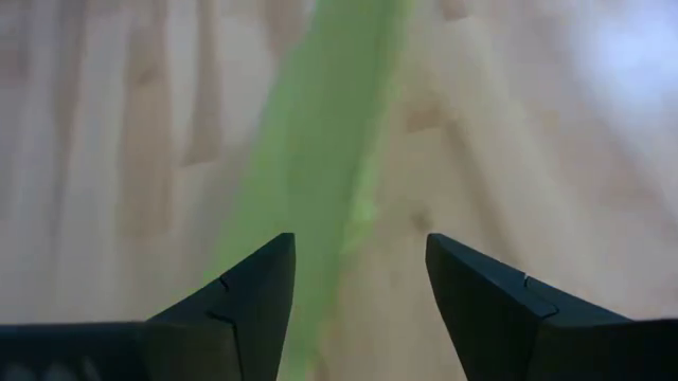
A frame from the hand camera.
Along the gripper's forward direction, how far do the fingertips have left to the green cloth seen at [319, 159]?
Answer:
148 millimeters in the pointing direction.
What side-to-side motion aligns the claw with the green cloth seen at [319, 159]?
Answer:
24 millimeters left to line up with the green cloth seen at [319, 159].
